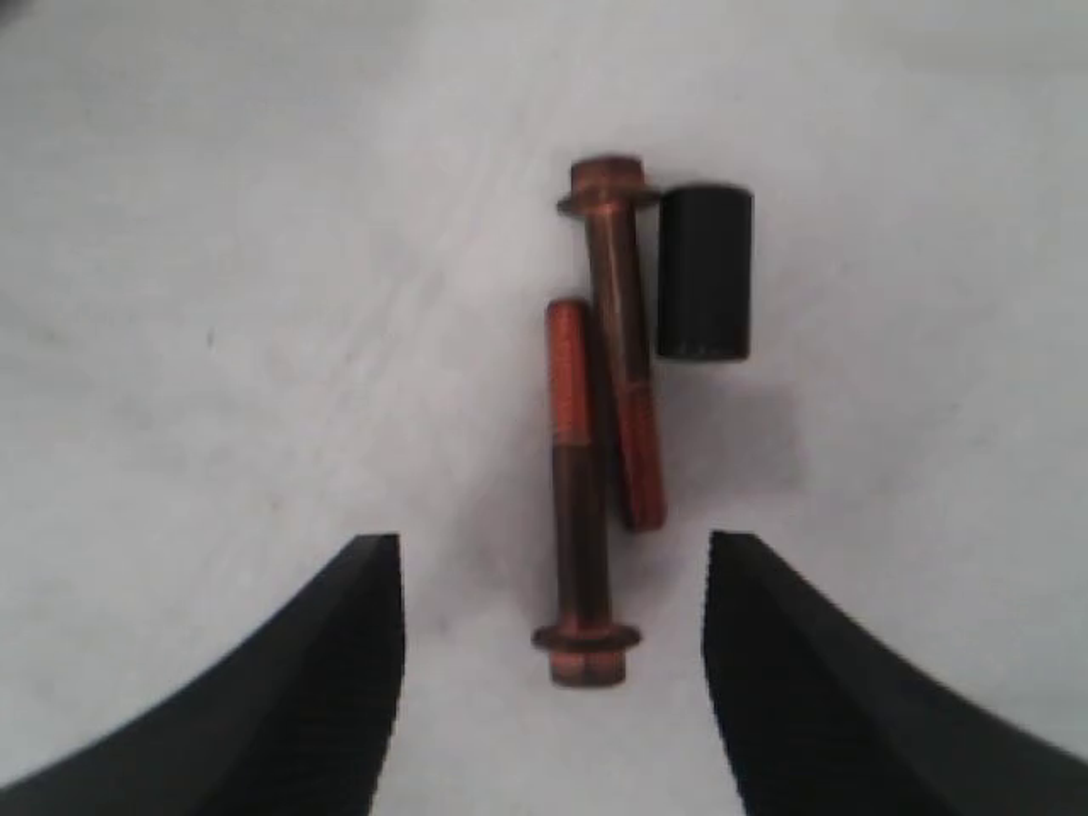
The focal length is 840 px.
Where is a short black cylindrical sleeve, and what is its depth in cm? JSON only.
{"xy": [706, 272], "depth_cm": 15.7}
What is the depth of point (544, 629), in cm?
15.9
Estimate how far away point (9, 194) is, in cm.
16.6
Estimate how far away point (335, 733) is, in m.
0.087
